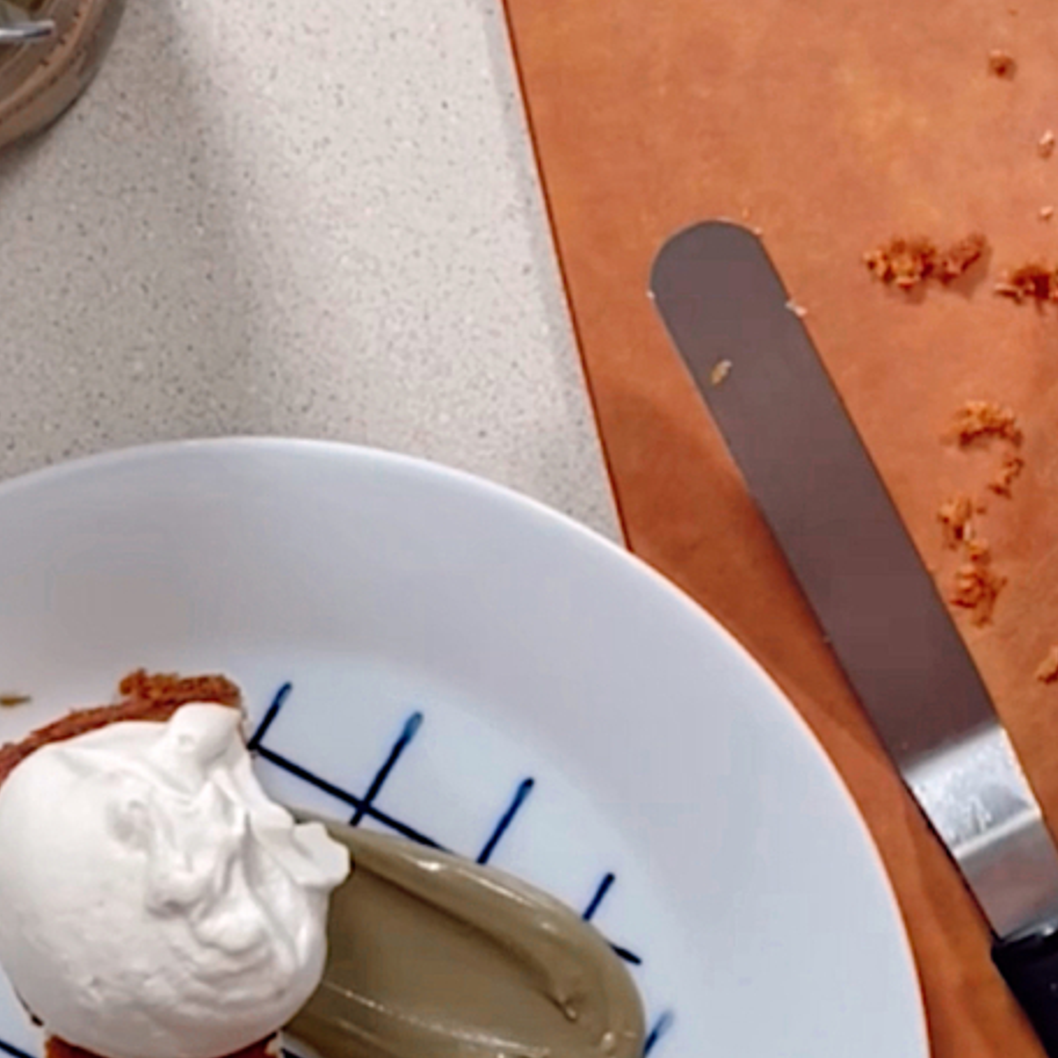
(1) What width must the gripper clear to close on the whipped cream dollop near (156,892)? A rough figure will do.
Solution: 55 millimetres.
(2) What's the overall length of the cake crumb near (924,261)? A rough figure will do.
Solution: 19 millimetres.
